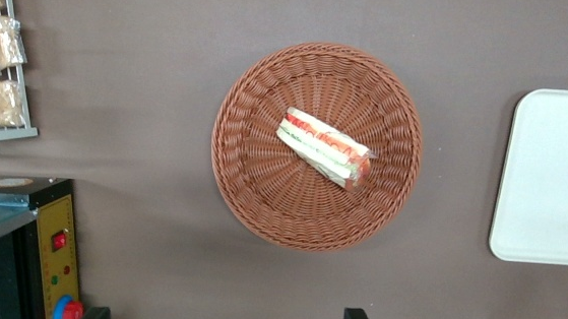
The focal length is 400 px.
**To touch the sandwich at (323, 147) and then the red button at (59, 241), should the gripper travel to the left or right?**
left

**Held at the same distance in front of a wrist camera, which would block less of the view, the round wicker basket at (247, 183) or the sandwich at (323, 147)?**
the sandwich

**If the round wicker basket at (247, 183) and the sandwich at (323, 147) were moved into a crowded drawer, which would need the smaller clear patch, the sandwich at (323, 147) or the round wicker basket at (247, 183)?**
the sandwich

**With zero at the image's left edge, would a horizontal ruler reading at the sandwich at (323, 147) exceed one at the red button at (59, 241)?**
yes

